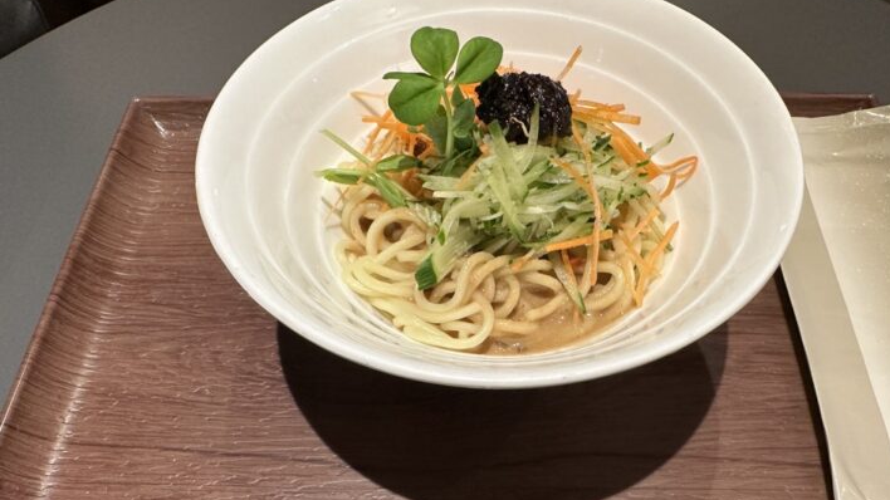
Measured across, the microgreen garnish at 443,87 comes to 4 cm.
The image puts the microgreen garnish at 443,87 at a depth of 30 cm.
